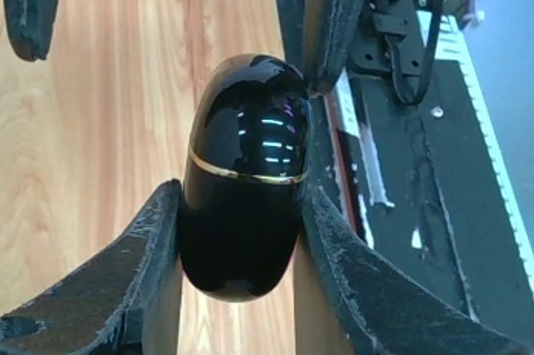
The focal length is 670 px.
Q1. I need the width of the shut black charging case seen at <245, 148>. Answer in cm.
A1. About 2.0 cm

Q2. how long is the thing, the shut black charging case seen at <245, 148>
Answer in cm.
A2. About 4.5 cm

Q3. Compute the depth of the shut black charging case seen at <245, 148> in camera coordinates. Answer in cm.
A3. About 11.3 cm

